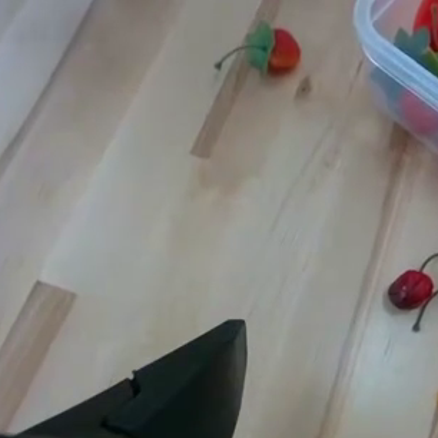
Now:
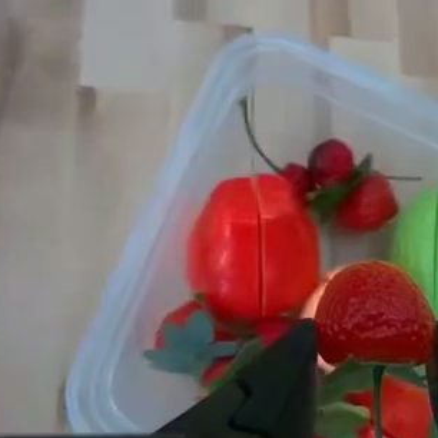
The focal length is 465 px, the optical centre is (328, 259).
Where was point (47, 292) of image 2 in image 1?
[312, 24]
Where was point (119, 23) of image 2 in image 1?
out of view
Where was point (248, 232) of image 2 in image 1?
out of view
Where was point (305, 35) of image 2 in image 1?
out of view
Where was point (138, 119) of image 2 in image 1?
out of view
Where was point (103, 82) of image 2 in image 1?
out of view
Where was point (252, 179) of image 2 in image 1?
out of view
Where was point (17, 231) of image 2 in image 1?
out of view
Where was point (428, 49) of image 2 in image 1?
out of view
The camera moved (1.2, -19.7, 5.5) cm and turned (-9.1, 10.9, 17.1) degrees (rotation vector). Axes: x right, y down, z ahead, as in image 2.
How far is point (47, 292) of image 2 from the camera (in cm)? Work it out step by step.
Match in image 1: (312, 24)
Lens distortion: small
With the camera's turn undone = (312, 24) rotated by (9.1, -10.9, -17.1) degrees = (125, -57)
Parallax in y = -57 - 292 = -349 px
Pixels from centre = -57 - 259 = -316 px
Depth = (focal length * move down - pixels from centre * move ahead) / parallax = (465 * (-19.7) - (-316) * 5.5) / (-349) = (-9160.5 - (-1738)) / (-349) = -7422.5 / (-349) = 21.3 cm
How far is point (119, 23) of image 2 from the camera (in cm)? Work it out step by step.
Match in image 1: out of view, so can't triangulate
Depth by eye: about 24.1 cm
